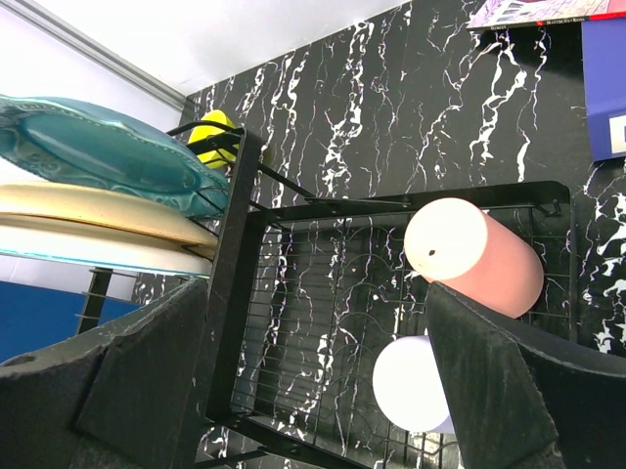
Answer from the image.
in the picture, is the pink cup down or up relative to the teal plate @ (66, 141)? -> down
Which horizontal side of the robot's hand does the pink cup occupy in the photo? -> right
Is the straight-line distance between the gripper's fingertips and the cream-orange plate @ (55, 200) at most 0.3 m? -> yes
The teal plate @ (66, 141): move left or right to align with the gripper? -> right
